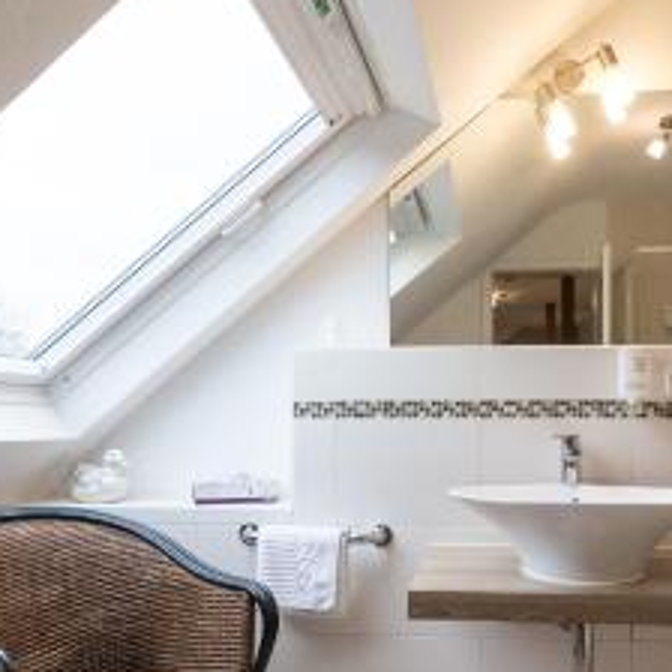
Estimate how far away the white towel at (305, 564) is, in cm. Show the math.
Edge pixels: (255, 569), (342, 569)
True size ≈ 21.9 cm
Size in pixels = 342 - 255 = 87 px
Focal length ≈ 720 px
Distance = focal length · true size / size in pixels = 720 · 21.9 / 87 = 181.2 cm
